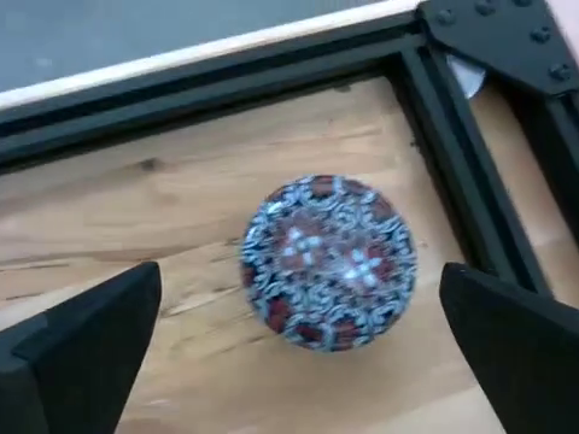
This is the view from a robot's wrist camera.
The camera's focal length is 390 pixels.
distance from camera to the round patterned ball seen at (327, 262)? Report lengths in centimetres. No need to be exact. 13 cm
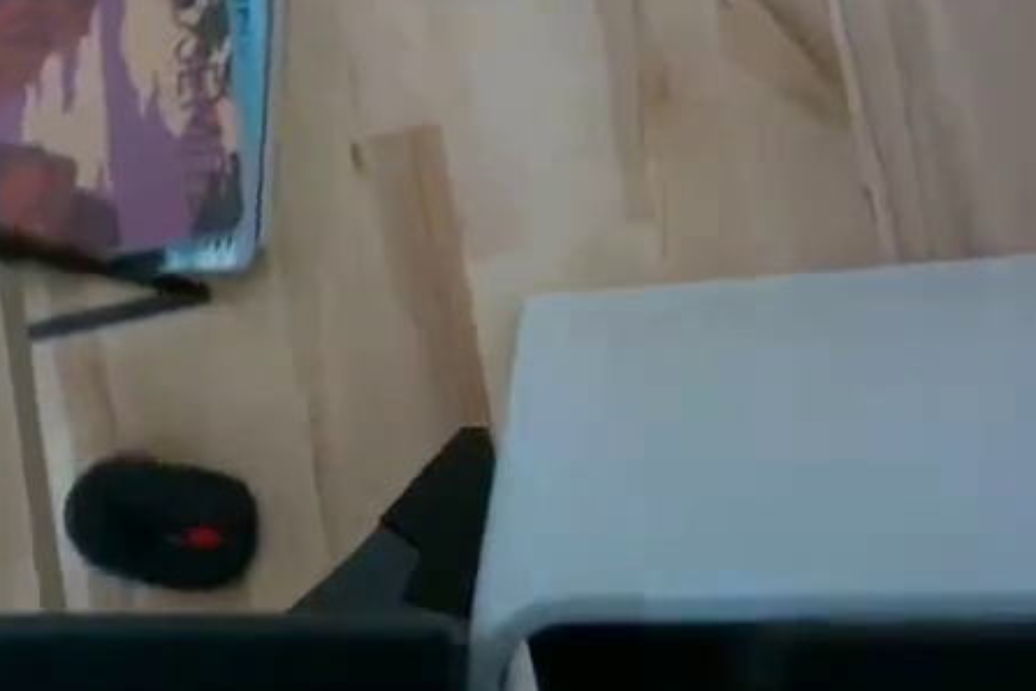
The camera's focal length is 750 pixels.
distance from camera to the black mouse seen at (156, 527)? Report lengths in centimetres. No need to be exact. 36 cm
